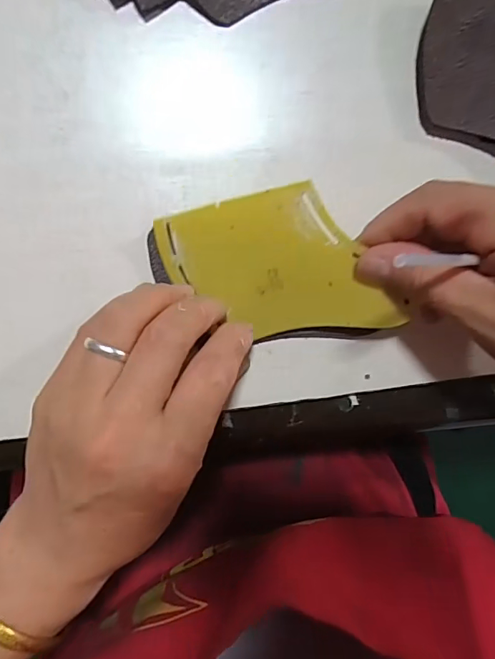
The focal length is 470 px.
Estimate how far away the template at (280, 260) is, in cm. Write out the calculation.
Endpoints: (154, 223), (405, 321)
Real size ≈ 13.2 cm
Apparent size = √((405 − 154)² + (321 − 223)²) = 269 px
Distance from the camera = focal length × real size / apparent size = 470 × 13.2 / 269 = 23.1 cm
